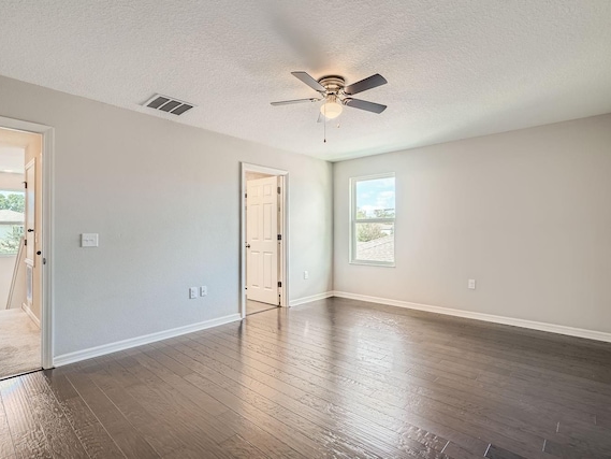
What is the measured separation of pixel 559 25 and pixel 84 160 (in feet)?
12.9

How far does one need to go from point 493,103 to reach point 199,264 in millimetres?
3707

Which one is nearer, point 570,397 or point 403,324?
point 570,397

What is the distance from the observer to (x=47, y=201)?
314cm

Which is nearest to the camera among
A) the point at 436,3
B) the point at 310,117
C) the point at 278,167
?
the point at 436,3

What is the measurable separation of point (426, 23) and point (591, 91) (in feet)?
6.98

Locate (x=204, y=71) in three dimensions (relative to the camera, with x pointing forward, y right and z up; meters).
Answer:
(2.76, -0.80, 1.25)

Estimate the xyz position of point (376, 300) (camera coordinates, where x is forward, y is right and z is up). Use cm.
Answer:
(566, 117, -117)

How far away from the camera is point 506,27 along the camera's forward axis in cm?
213

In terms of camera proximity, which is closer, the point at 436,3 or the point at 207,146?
the point at 436,3

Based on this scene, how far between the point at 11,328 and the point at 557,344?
20.6 feet

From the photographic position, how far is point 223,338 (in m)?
3.92

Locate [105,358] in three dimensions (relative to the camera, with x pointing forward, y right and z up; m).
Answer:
(3.32, -1.90, -1.23)

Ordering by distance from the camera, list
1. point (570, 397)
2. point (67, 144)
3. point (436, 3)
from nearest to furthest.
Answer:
1. point (436, 3)
2. point (570, 397)
3. point (67, 144)

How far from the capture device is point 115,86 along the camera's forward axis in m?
3.06

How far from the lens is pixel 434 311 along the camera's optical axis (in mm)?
5007

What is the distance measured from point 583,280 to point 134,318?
4.95 m

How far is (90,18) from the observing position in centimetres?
208

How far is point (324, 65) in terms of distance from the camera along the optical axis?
8.59 feet

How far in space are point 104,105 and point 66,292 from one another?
1831mm

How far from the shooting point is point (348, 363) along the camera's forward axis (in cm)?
314

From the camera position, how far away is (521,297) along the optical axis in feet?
14.0

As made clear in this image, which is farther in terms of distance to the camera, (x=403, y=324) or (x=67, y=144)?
(x=403, y=324)
